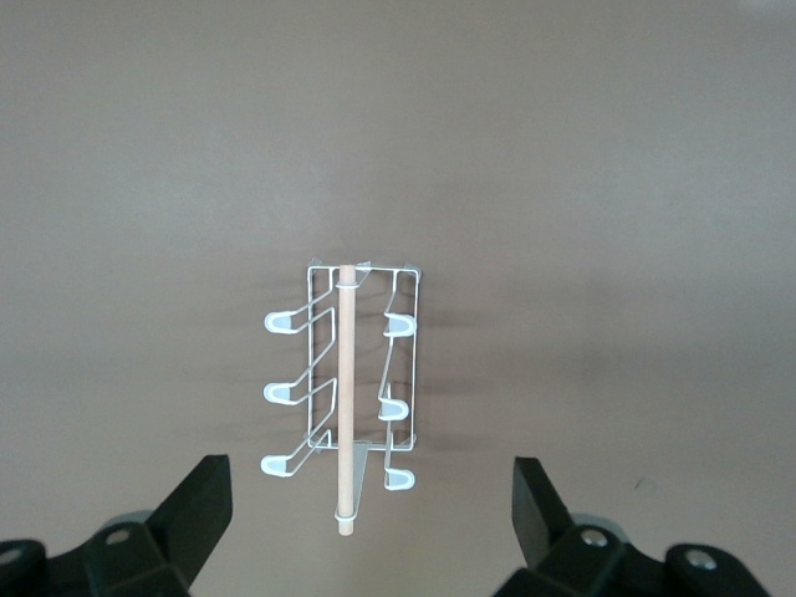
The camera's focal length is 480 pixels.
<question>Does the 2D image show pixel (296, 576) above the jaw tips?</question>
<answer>No</answer>
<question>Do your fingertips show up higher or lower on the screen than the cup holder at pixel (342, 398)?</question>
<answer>Lower</answer>
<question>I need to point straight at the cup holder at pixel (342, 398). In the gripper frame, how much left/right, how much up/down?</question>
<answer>Left: 4.2 centimetres, down: 4.3 centimetres</answer>
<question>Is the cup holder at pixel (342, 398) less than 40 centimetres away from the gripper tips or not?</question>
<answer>Yes</answer>
